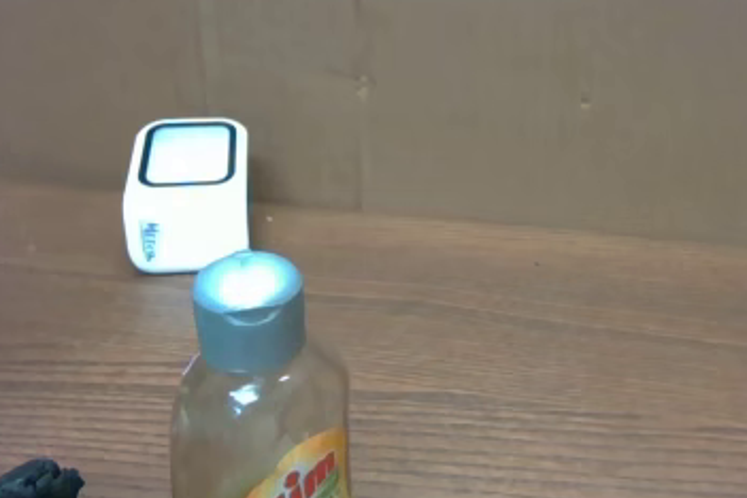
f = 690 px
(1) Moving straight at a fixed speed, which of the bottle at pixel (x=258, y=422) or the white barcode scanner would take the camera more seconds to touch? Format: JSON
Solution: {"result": "the white barcode scanner"}
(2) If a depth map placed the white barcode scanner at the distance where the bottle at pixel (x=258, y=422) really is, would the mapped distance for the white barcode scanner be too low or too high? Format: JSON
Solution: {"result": "too low"}
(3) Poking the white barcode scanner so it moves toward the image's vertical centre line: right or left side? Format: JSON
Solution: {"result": "left"}
